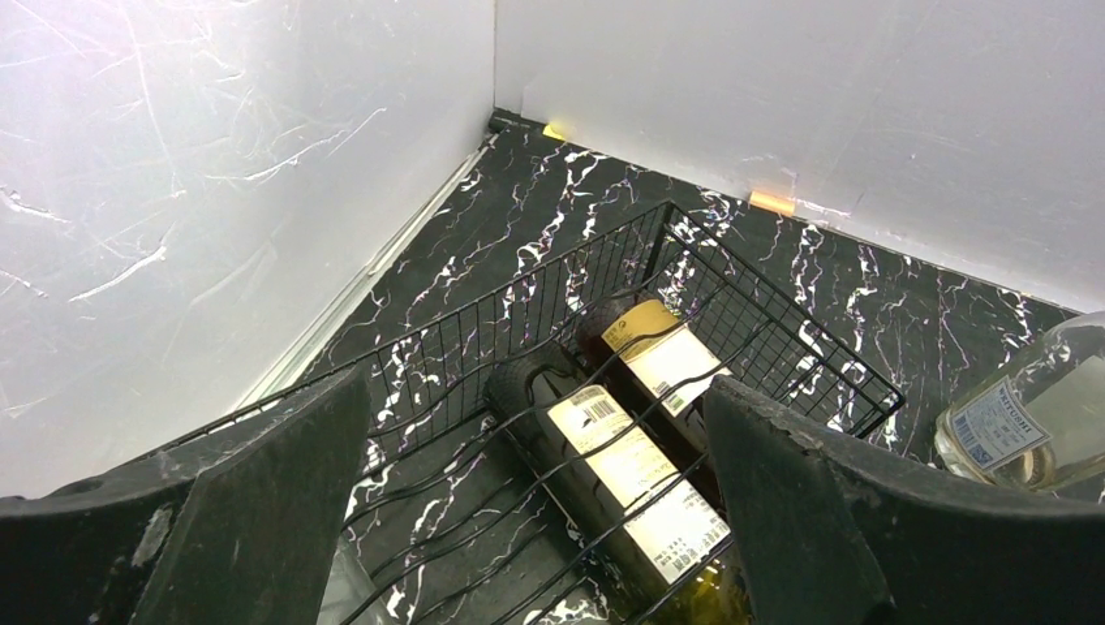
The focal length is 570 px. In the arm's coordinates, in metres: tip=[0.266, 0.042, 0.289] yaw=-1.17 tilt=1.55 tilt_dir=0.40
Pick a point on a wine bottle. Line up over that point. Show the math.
Wine bottle: pixel (607, 482)
Going straight down, the gripper lands at: (497, 608)
Offset right in the image ~ 0.060 m
Offset up in the image ~ 0.054 m
Image right, in the arm's axes = (cos(yaw), sin(yaw)) = (cos(-1.17), sin(-1.17)) = (0.390, -0.921)
Image up, in the arm's axes = (-sin(yaw), cos(yaw)) = (0.921, 0.390)
Move = offset right * image right + offset up * image up = 0.060 * (0.390, -0.921) + 0.054 * (0.921, 0.390) = (0.073, -0.034) m
Goal = tip + move = (0.266, 0.042) + (0.073, -0.034) = (0.339, 0.008) m
Length of the move = sqrt(0.073**2 + (-0.034)**2) = 0.081 m
Lined up already (within 0.02 m)? 0.081 >= 0.02, so no
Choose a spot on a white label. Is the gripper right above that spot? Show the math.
White label: pixel (996, 429)
Going straight down, the gripper lands at: (497, 608)
Offset right in the image ~ 0.356 m
Offset up in the image ~ 0.112 m
Image right, in the arm's axes = (cos(yaw), sin(yaw)) = (cos(-1.17), sin(-1.17)) = (0.390, -0.921)
Image up, in the arm's axes = (-sin(yaw), cos(yaw)) = (0.921, 0.390)
Move = offset right * image right + offset up * image up = 0.356 * (0.390, -0.921) + 0.112 * (0.921, 0.390) = (0.242, -0.284) m
Goal = tip + move = (0.266, 0.042) + (0.242, -0.284) = (0.508, -0.242) m
Length of the move = sqrt(0.242**2 + (-0.284)**2) = 0.373 m
Lined up (within 0.02 m)? 0.373 >= 0.02, so no
